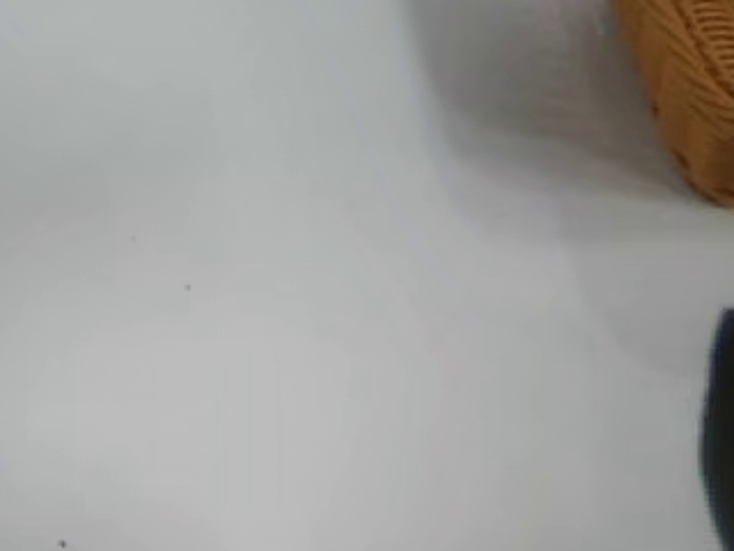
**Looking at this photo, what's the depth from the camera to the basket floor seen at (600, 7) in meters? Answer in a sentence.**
I don't see any basket floor in this image.

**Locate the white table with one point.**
(180, 90)

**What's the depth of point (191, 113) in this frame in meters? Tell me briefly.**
About 0.455 m from the camera.

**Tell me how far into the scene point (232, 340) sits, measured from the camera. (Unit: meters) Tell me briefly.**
Around 0.404 m.

